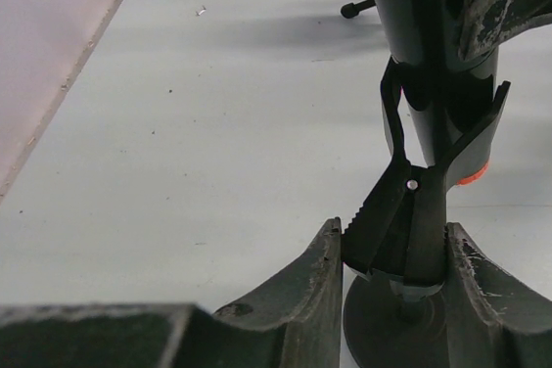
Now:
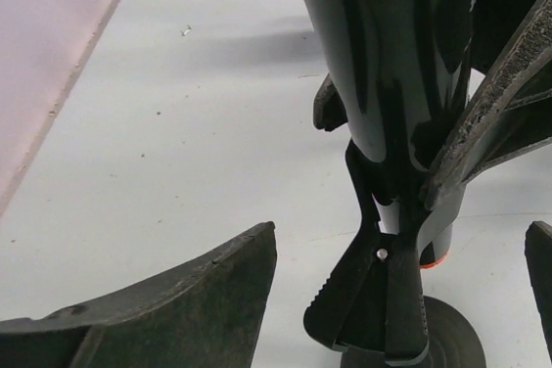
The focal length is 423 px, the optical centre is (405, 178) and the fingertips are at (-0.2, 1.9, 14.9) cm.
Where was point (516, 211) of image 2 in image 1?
[528, 203]
